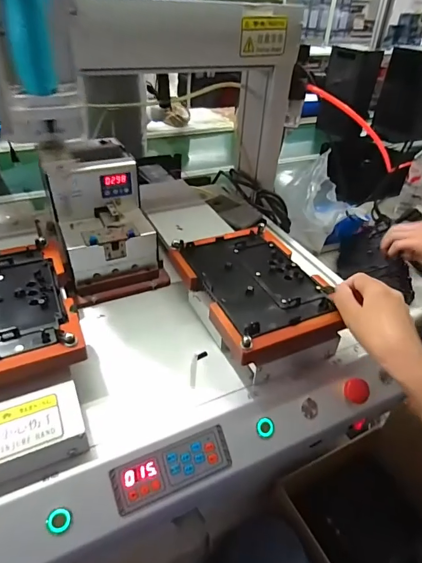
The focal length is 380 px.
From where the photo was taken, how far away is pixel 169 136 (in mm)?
1594

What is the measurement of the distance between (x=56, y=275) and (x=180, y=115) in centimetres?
126.4

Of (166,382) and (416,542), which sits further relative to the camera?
(416,542)

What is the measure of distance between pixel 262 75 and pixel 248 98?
6.3cm

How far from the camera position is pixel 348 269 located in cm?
102.4

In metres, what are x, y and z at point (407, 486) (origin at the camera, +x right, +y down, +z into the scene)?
(0.316, 0.330, 0.611)

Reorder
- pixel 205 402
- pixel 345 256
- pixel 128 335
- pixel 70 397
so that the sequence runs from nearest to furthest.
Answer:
pixel 70 397 < pixel 205 402 < pixel 128 335 < pixel 345 256

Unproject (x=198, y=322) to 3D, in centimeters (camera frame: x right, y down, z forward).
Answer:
(-1.6, 5.4, 50.5)

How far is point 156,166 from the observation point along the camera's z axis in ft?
3.506

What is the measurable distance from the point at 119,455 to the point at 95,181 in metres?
0.356

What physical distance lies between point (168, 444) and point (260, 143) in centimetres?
55.8

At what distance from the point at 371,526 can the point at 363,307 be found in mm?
417

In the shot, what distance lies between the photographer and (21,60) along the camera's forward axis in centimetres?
35.7

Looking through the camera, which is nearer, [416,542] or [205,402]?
[205,402]

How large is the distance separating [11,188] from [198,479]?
1.174 m

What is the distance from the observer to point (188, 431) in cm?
38.8

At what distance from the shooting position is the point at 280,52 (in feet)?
1.945

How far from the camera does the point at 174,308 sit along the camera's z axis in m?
0.528

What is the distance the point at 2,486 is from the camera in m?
0.331

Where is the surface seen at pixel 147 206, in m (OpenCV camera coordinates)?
(-0.120, -0.141, 0.710)

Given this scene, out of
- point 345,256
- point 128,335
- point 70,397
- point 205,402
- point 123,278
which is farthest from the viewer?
point 345,256

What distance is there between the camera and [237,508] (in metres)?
0.616

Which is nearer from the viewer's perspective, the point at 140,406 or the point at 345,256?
the point at 140,406
